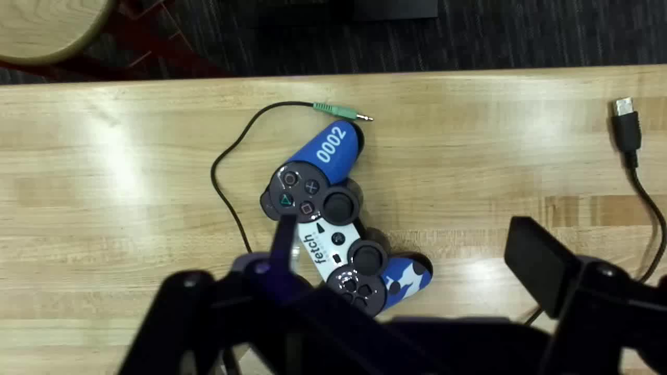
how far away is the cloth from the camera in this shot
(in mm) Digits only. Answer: not in view
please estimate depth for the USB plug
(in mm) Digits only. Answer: 302
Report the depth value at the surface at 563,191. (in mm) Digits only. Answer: 321
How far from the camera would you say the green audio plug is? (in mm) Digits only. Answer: 307
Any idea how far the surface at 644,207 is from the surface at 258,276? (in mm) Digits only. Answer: 353
